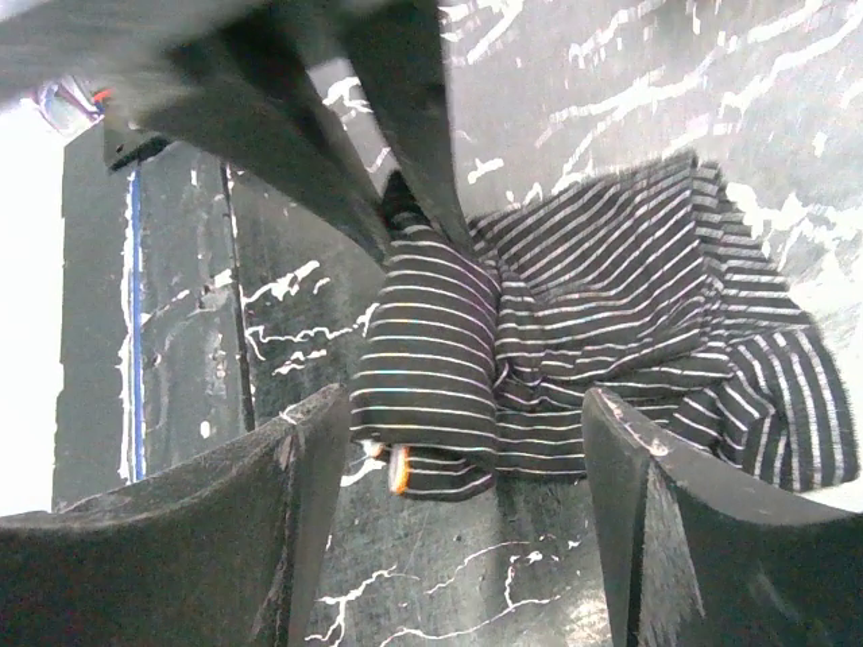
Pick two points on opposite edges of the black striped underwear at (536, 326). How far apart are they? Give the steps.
Real size ~ 12.7 cm
Endpoints: (368, 331), (810, 320)
Size in the image = sqrt((810 - 368)**2 + (331 - 320)**2) = 442 px
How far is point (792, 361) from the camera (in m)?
0.16
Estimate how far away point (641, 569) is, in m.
0.10
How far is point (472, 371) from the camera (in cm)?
16.8
